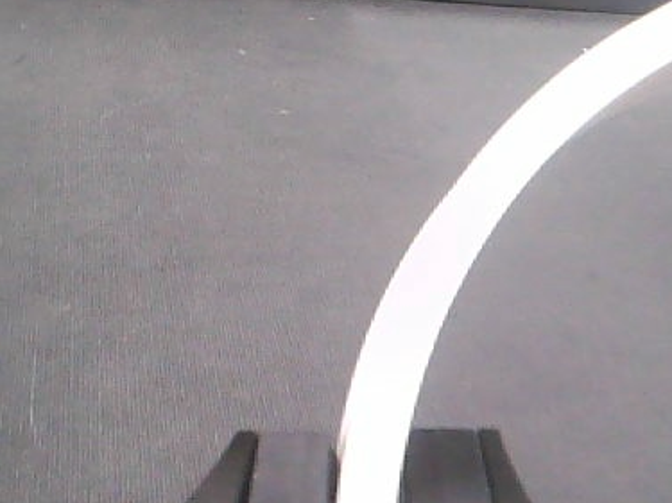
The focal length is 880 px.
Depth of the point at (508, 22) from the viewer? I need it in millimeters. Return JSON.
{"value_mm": 1022}
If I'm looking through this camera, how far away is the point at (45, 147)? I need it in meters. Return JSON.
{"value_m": 0.679}
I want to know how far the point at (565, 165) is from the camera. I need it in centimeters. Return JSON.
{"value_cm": 70.6}
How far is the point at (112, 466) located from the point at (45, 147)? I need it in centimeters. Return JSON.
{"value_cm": 31.6}
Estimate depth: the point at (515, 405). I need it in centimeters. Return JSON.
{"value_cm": 52.9}
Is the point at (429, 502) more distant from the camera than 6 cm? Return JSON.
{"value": true}
